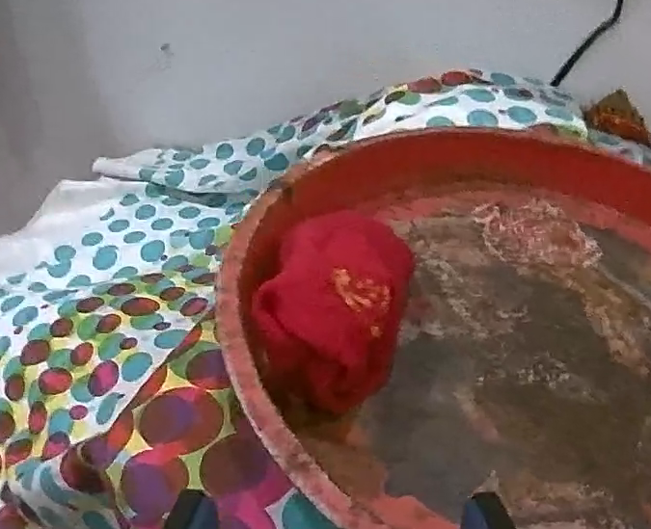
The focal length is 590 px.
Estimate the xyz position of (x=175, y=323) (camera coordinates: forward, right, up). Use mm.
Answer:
(412, -107, -40)

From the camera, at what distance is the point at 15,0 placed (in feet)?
2.393

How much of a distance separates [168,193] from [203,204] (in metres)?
0.051

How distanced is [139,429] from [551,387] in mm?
177

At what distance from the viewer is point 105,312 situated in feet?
1.384

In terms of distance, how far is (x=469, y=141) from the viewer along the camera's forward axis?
37.4 cm

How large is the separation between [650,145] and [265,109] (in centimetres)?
41.8

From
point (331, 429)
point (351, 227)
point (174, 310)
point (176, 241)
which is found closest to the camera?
point (331, 429)

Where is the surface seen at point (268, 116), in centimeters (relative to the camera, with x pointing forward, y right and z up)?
(67.8, -6.6, 17.5)

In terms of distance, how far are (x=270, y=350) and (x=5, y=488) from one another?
0.830 feet

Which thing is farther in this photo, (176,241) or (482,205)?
(176,241)

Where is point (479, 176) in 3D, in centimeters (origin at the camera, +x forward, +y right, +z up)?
(38.5, 10.2, 6.0)

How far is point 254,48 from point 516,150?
37.1 centimetres

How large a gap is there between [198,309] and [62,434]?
0.135 meters

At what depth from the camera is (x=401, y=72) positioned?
0.583 m

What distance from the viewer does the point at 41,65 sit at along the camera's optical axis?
778 mm

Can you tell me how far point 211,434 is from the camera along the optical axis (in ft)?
0.729

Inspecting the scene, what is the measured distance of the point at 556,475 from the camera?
0.208m

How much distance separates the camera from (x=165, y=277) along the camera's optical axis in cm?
47.5

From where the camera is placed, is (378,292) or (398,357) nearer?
(378,292)

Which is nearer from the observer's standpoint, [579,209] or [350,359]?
[350,359]

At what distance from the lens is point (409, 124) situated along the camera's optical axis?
0.437 m

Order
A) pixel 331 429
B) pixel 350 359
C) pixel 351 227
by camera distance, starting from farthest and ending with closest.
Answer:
pixel 351 227 → pixel 331 429 → pixel 350 359
